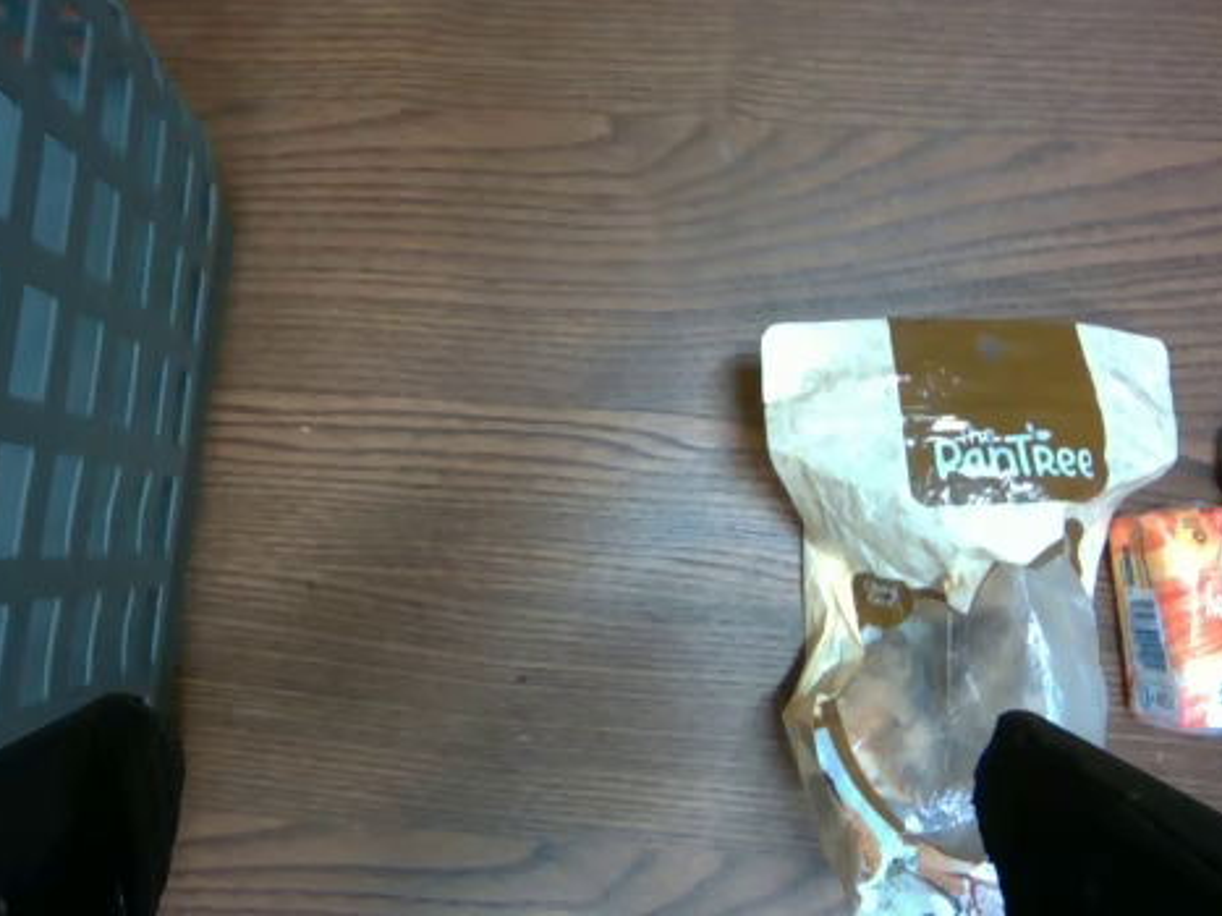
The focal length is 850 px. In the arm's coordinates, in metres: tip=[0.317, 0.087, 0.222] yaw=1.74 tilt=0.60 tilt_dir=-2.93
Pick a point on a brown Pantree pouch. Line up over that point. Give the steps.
Brown Pantree pouch: at (966, 433)
Where the gripper would land: (586, 624)
Error right in the image ~ 0.124 m
Error up in the image ~ 0.064 m
Image right, in the arm's axes = (cos(yaw), sin(yaw)) = (cos(1.74), sin(1.74)) = (-0.168, 0.986)
Image up, in the arm's axes = (-sin(yaw), cos(yaw)) = (-0.986, -0.168)
Move = error right * image right + error up * image up = 0.124 * (-0.168, 0.986) + 0.064 * (-0.986, -0.168) = (-0.084, 0.112) m
New position = tip + move = (0.317, 0.087) + (-0.084, 0.112) = (0.233, 0.199) m
Distance to move = sqrt((-0.084)**2 + 0.112**2) = 0.140 m
Lined up before the move (within 0.02 m)? 0.140 >= 0.02, so no
